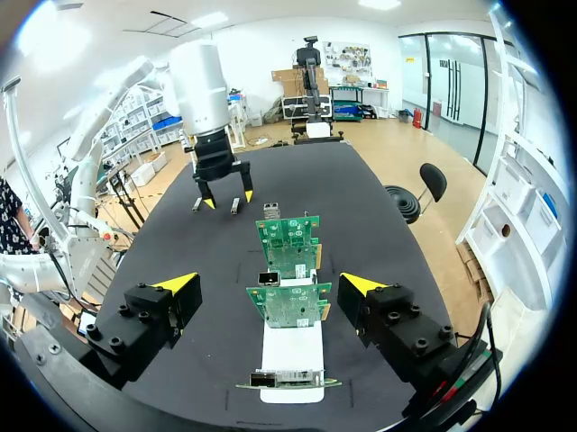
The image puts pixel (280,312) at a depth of 0.6 ft.
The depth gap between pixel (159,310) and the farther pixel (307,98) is 6.3 ft.
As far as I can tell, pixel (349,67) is 9.3 ft from the camera.
